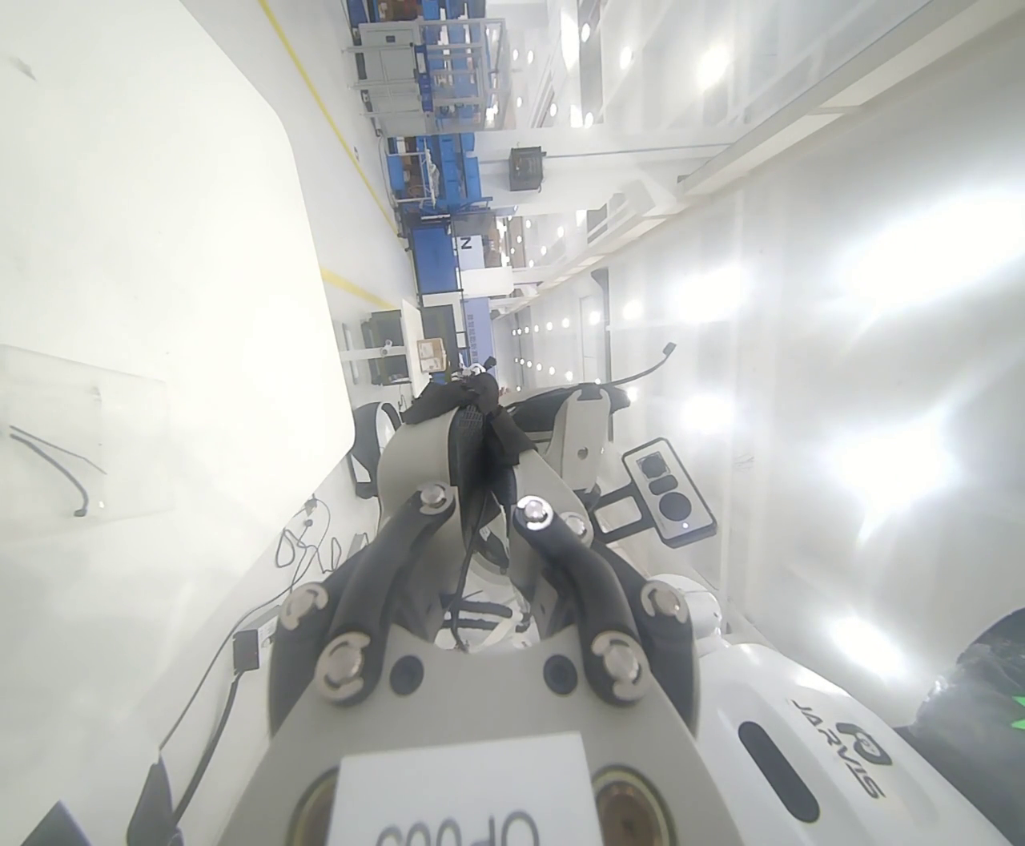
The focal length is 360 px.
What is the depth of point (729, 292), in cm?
451.2
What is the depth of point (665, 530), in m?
0.226
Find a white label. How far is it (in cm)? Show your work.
Position in the image: (524, 791)
Edge pixels: (337, 789), (591, 789)
Apparent span = 591 - 337 = 254 px
Physical span ≈ 3.5 cm
Distance from the camera = focal length * physical span / apparent span = 360 * 3.5 / 254 = 5.0 cm
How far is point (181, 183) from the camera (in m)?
0.356
